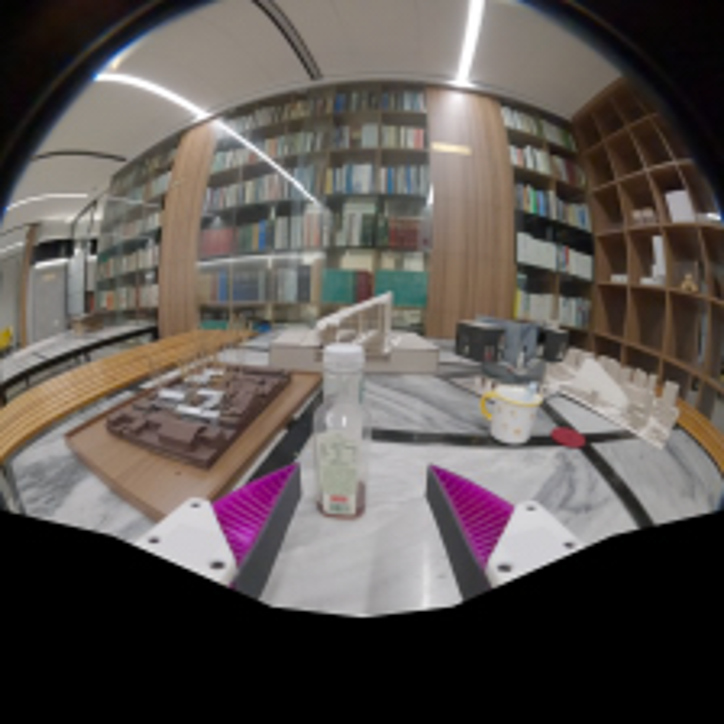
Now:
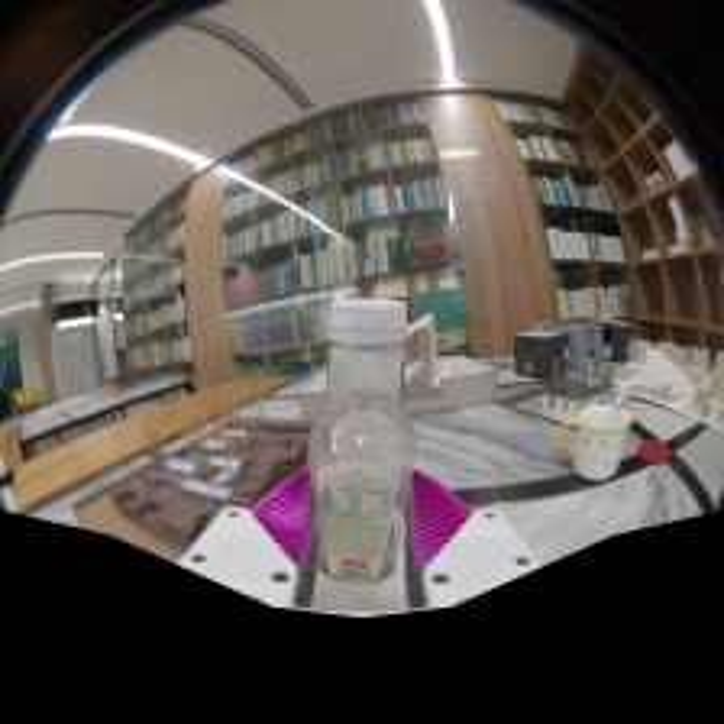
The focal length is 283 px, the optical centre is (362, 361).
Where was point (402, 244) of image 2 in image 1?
[376, 222]
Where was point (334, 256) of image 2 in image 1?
[309, 223]
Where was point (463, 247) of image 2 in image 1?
[434, 235]
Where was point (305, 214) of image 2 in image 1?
[290, 179]
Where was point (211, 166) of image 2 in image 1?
[209, 119]
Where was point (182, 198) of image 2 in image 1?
[174, 147]
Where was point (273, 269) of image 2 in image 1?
[249, 227]
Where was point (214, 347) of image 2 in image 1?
[181, 295]
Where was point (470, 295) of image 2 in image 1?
[432, 280]
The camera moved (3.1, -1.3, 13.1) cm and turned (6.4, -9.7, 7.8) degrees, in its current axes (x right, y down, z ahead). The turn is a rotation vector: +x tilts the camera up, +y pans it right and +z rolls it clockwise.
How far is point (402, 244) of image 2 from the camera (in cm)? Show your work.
In image 1: (376, 222)
Lens distortion: too large to triangulate
Depth by eye: about 209.0 cm
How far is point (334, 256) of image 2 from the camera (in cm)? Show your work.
In image 1: (309, 223)
Lens distortion: too large to triangulate
Depth by eye: about 226.8 cm
